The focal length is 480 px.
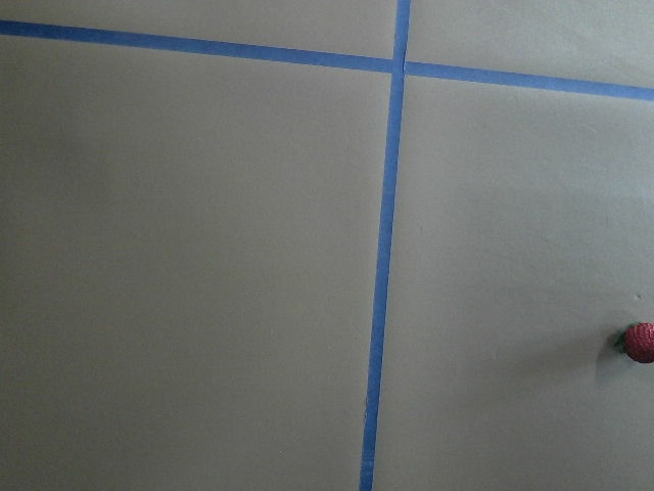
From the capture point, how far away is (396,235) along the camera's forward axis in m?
0.357

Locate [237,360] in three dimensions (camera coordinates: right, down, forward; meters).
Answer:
(-0.066, 0.083, 0.351)

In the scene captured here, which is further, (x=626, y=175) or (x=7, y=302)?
(x=626, y=175)

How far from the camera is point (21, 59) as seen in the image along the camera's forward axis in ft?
1.080

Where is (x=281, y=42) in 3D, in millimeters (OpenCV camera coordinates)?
(-33, -149, 344)

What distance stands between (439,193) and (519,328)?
0.400 ft

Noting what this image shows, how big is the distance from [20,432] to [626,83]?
523 millimetres

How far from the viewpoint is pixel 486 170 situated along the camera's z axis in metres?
0.361

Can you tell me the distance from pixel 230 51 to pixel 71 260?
187mm

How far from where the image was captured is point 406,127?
35.4 cm

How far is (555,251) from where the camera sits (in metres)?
0.368

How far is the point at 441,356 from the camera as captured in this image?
36.4cm

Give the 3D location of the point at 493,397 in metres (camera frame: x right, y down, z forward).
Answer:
(0.128, 0.116, 0.369)

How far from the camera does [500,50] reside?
0.358 m

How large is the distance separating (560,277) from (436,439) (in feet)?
0.517

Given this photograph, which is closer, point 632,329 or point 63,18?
point 63,18

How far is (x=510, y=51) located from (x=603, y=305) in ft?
0.687

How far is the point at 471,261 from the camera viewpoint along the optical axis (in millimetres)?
363

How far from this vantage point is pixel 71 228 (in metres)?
0.337

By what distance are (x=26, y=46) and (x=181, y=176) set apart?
13.8cm

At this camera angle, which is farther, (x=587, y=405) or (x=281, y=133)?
(x=587, y=405)
